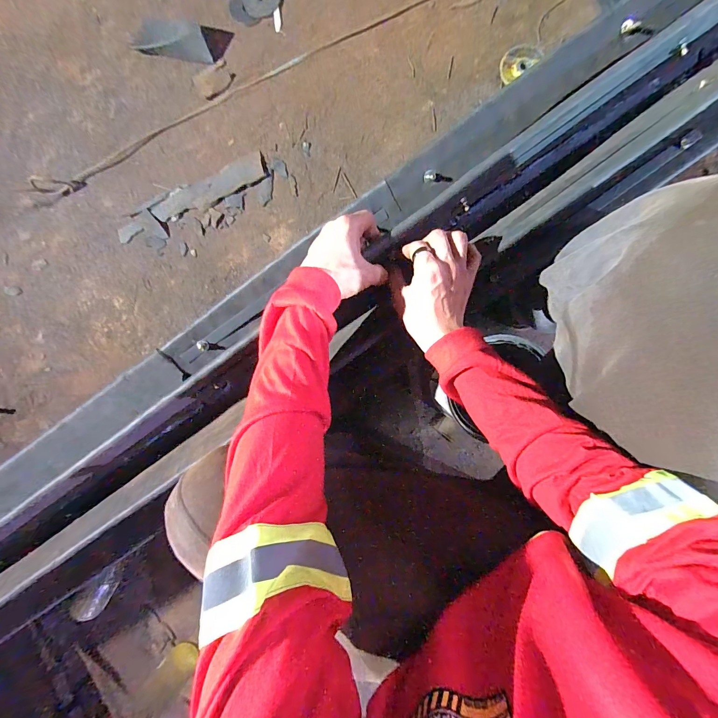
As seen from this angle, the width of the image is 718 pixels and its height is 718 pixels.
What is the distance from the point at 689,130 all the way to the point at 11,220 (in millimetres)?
1317

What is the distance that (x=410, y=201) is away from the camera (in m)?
0.43

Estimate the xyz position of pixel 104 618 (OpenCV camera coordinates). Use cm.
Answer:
(-57.5, 58.6, 74.2)

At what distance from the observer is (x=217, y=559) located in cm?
21.4

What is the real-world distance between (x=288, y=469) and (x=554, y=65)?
0.54 metres

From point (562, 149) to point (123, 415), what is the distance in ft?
2.28

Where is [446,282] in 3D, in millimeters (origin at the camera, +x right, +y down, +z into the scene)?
(89, -78, 336)

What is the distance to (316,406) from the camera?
0.30 meters

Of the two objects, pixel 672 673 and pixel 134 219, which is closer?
pixel 672 673

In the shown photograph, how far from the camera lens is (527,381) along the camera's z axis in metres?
0.33

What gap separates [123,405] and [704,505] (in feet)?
2.05

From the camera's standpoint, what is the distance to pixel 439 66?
27.54 inches

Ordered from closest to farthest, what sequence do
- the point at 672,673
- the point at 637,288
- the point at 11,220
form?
the point at 672,673, the point at 637,288, the point at 11,220

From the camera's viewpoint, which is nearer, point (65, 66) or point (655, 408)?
point (655, 408)

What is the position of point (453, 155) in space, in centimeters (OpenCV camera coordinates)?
(11.9, -25.7, 41.4)

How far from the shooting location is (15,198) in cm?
78.8

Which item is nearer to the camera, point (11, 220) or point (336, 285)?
point (336, 285)

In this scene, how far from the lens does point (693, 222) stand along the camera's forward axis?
0.713 ft

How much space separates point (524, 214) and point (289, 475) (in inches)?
15.37

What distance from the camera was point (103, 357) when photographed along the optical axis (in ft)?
2.57

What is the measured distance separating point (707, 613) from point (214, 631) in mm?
289

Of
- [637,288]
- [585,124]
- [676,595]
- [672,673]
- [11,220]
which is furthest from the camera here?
[11,220]

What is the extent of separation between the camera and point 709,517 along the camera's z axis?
22.1cm
